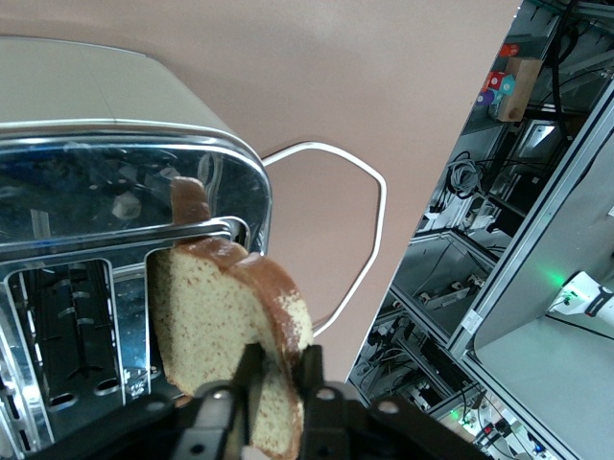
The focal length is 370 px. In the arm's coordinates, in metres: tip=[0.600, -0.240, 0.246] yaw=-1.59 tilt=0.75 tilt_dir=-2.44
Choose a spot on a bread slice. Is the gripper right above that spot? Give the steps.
Bread slice: at (225, 320)
Where the gripper would land: (146, 154)
Error right in the image ≈ -0.014 m, ignoring height (the point only appears right of the landing spot because of the viewpoint)
Error up in the image ≈ 0.011 m, ignoring height (the point only appears below the landing spot because of the viewpoint)
Image right, in the arm's axes = (cos(yaw), sin(yaw)) = (cos(-1.59), sin(-1.59)) = (-0.019, -1.000)
Image up, in the arm's axes = (-sin(yaw), cos(yaw)) = (1.000, -0.019)
Move = error right * image right + error up * image up = -0.014 * (-0.019, -1.000) + 0.011 * (1.000, -0.019) = (0.011, 0.014) m
Target = tip + move = (0.600, -0.240) + (0.011, 0.014) = (0.611, -0.226) m
Length of the move = sqrt(0.011^2 + 0.014^2) = 0.018 m
Lined up (within 0.02 m)? 0.018 < 0.02, so yes
